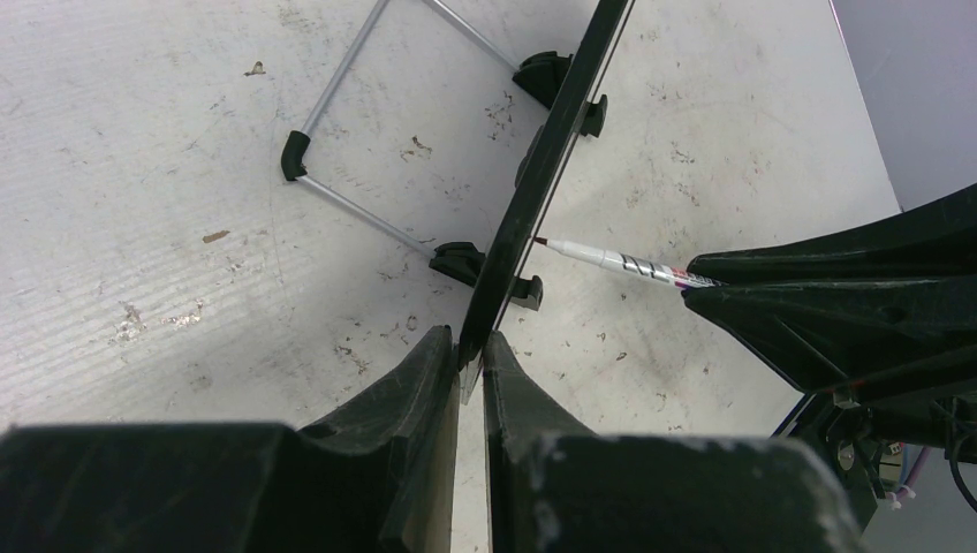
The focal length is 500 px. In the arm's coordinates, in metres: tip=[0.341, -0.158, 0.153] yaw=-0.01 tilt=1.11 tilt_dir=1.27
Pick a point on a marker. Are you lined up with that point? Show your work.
Marker: at (608, 259)
Where the gripper would land if it went straight down: (468, 339)
Gap right in the image: about 0.106 m
Gap up in the image: about 0.043 m
Image right, in the arm's axes = (cos(yaw), sin(yaw)) = (cos(-0.01), sin(-0.01)) = (1.000, -0.010)
Image up, in the arm's axes = (-sin(yaw), cos(yaw)) = (0.010, 1.000)
Move = gap right * image right + gap up * image up = 0.106 * (1.000, -0.010) + 0.043 * (0.010, 1.000) = (0.106, 0.042) m
Goal = tip + move = (0.341, -0.158) + (0.106, 0.042) = (0.447, -0.116) m
Distance to move = sqrt(0.106^2 + 0.042^2) = 0.114 m
Lined up (within 0.02 m)? 0.114 >= 0.02, so no
